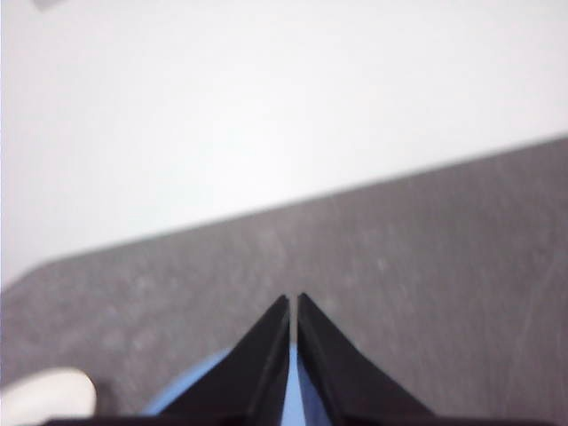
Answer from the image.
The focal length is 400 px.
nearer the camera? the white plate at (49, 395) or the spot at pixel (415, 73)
The white plate at (49, 395)
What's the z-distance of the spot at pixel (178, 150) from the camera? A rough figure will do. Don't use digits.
Thirty-one inches
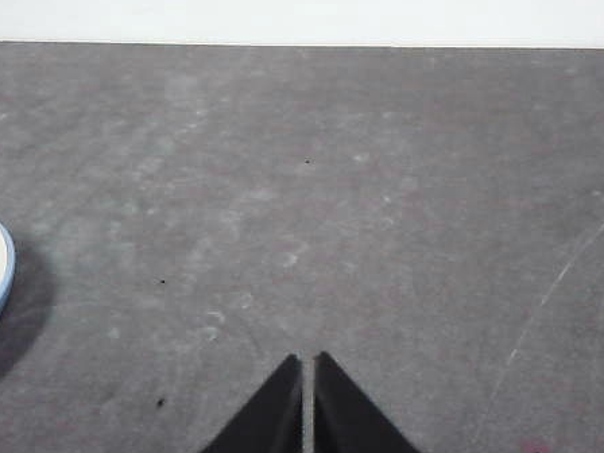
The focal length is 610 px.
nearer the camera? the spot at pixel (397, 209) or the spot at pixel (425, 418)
The spot at pixel (425, 418)
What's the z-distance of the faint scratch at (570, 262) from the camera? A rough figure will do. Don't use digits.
Fourteen inches
